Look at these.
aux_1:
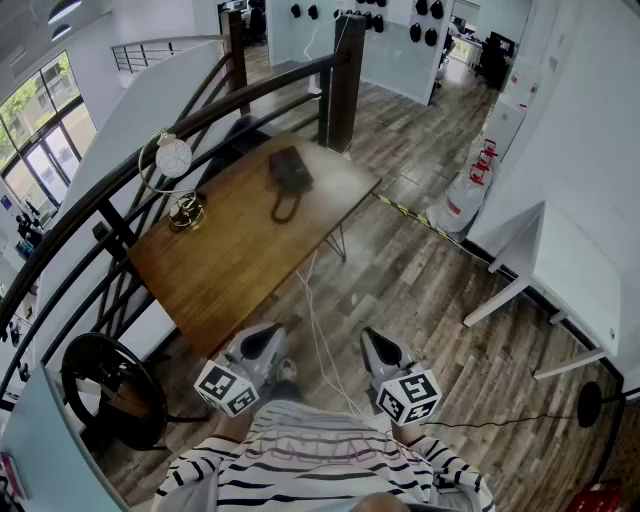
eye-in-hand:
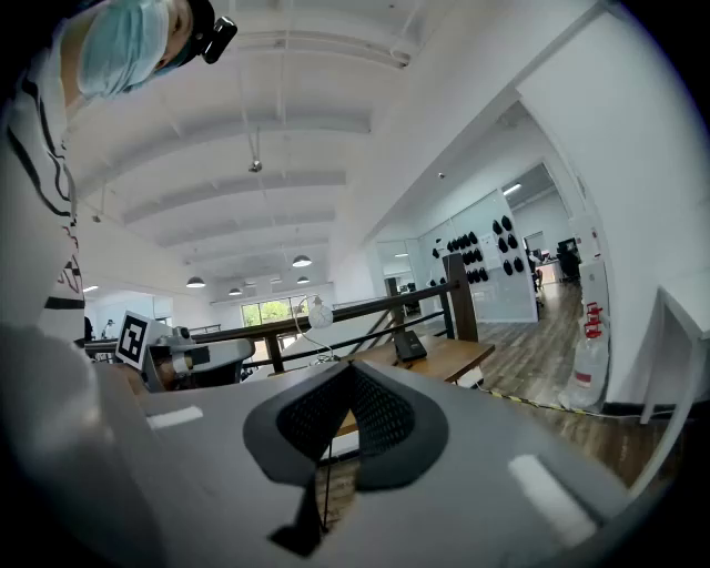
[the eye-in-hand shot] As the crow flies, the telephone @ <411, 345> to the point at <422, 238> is 4.21m.
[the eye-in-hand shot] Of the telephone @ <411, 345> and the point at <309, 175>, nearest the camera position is the telephone @ <411, 345>.
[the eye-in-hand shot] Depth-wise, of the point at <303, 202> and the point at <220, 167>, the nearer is the point at <220, 167>.
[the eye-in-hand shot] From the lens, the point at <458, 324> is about 1.47m away.
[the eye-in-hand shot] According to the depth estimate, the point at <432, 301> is 4.18m from the camera.
